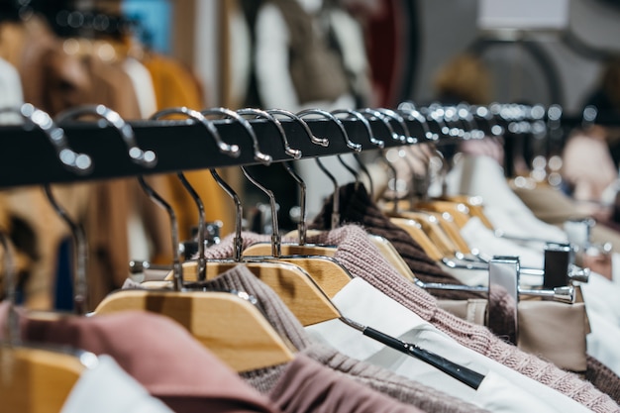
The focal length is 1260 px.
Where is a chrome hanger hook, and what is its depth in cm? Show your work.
Location: (75, 228)
Opposite edges: (75, 309), (111, 109)
Size in pixels = √((111 − 75)² + (309 − 109)²) = 203 px
True size ≈ 10.6 cm
Depth = focal length × true size ÷ size in pixels = 1260 × 10.6 ÷ 203 = 65.8 cm
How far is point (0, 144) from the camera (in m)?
0.602
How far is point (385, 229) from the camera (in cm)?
102.2
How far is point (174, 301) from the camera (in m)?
0.739
